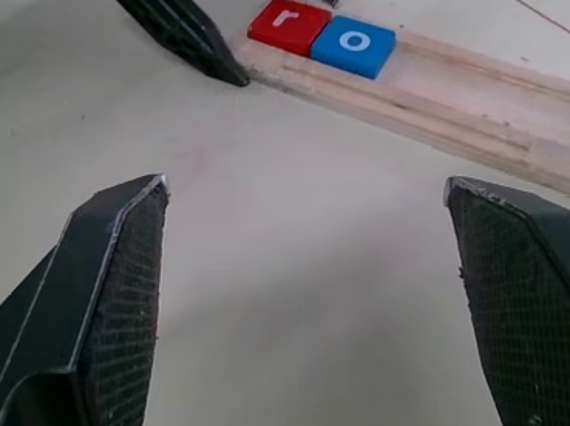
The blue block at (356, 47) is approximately 34 mm in width.
